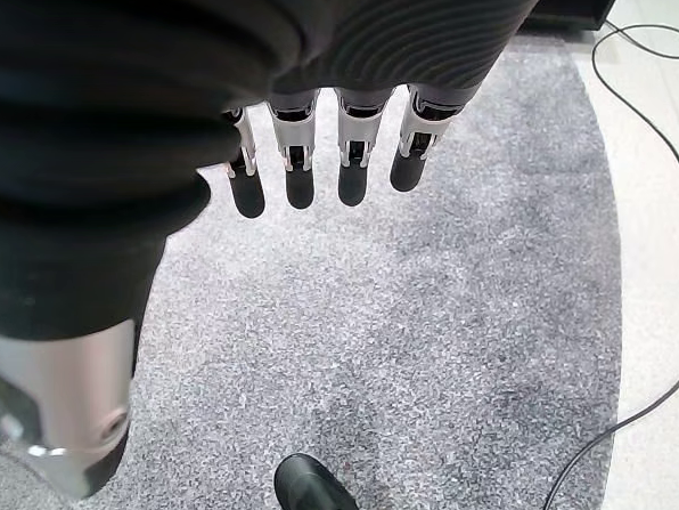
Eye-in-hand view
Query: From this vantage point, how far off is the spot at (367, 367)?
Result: 0.519 m.
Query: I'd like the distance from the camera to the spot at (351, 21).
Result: 0.094 m.
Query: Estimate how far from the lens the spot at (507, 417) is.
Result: 0.483 m.
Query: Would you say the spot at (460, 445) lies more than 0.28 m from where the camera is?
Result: Yes.
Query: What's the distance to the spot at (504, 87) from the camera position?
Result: 0.862 m.
